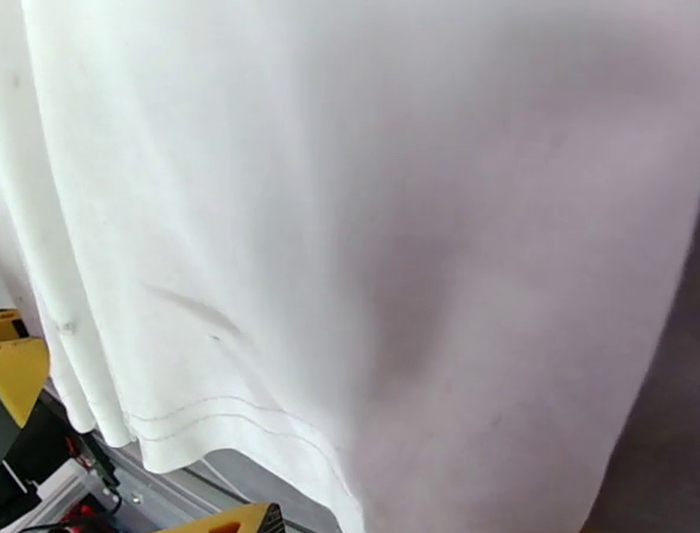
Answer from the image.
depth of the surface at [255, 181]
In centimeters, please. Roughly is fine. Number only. 8
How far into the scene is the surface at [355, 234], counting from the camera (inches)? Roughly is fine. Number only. 3
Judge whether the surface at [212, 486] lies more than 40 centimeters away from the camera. no
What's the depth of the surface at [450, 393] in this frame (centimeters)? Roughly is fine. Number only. 7
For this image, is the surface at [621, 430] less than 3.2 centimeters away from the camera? no
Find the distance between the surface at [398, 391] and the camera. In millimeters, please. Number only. 79
